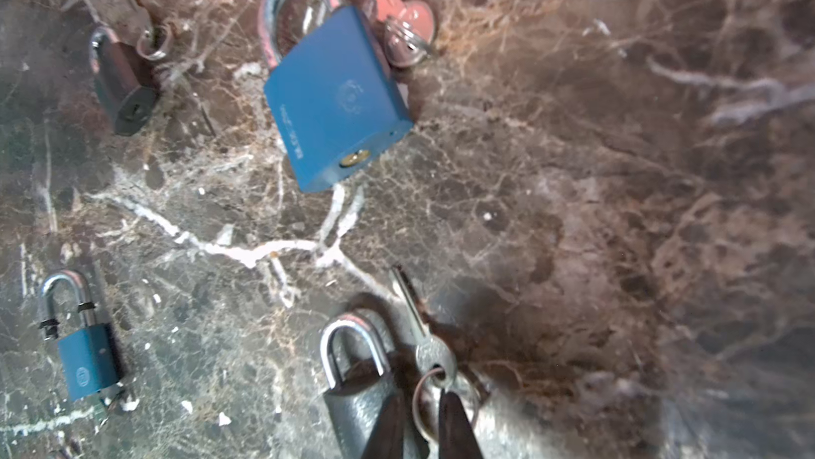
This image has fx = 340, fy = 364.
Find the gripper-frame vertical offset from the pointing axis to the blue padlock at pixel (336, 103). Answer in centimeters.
7 cm up
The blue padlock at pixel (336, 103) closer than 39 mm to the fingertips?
No
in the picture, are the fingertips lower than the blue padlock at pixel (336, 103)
Yes
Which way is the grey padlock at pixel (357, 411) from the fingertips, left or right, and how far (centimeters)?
2 cm left
